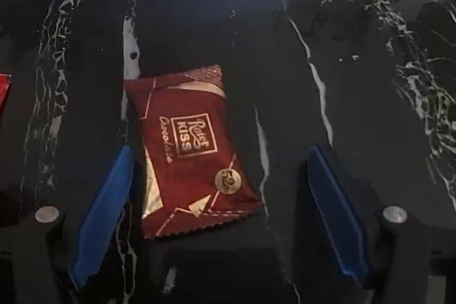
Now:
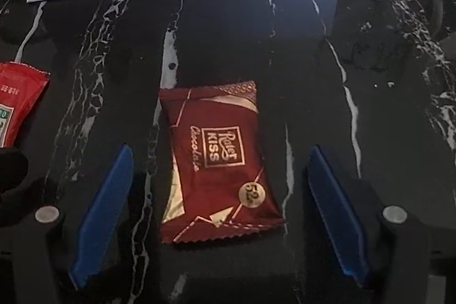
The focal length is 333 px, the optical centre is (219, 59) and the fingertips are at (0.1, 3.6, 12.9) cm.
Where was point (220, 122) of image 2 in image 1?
[189, 110]
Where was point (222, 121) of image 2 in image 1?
[190, 109]
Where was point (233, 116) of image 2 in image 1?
[201, 102]
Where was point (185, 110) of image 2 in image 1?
[152, 100]
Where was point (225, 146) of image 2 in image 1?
[196, 135]
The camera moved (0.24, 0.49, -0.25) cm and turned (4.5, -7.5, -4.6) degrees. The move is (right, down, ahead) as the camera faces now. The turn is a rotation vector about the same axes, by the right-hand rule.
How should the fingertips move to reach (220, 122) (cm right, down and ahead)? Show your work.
Same point in image 1: (189, 110)
Lens distortion: small
With the camera's turn undone = (189, 110) rotated by (-4.5, 7.5, 4.6) degrees = (227, 136)
Disparity in y = 136 - 122 = 14 px
Pixels from centre = 136 - 59 = 77 px
Depth = (focal length * move down - pixels from centre * move ahead) / disparity = (333 * 0.49 - 77 * (-0.25)) / 14 = (163.17 - (-19.25)) / 14 = 182.42 / 14 = 13.0 cm
Right of the camera = (x - centre x) * depth / focal length = (220 - 219) * 13.0 / 333 = 0.0 cm
Down from the camera = (y - centre y) * depth / focal length = (122 - 59) * 13.0 / 333 = 2.5 cm
Offset = (right, down, depth) - fingertips = (0.0, 2.5, 13.0) - (0.1, 3.6, 12.9) = (-0.1, -1.1, 0.1) cm
If I closed now, would that point be between the fingertips? maybe
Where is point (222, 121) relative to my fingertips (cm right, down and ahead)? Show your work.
Same point in image 1: (190, 109)
Lens distortion: small
With the camera's turn undone = (190, 109) rotated by (-4.5, 7.5, 4.6) degrees = (229, 135)
Disparity in y = 135 - 121 = 14 px
Pixels from centre = 135 - 59 = 76 px
Depth = (focal length * move down - pixels from centre * move ahead) / disparity = (333 * 0.49 - 76 * (-0.25)) / 14 = (163.17 - (-19)) / 14 = 182.17 / 14 = 13.0 cm
Right of the camera = (x - centre x) * depth / focal length = (222 - 219) * 13.0 / 333 = 0.1 cm
Down from the camera = (y - centre y) * depth / focal length = (121 - 59) * 13.0 / 333 = 2.4 cm
Offset = (right, down, depth) - fingertips = (0.1, 2.4, 13.0) - (0.1, 3.6, 12.9) = (0.0, -1.2, 0.1) cm
If I closed now, would that point be between the fingertips? maybe
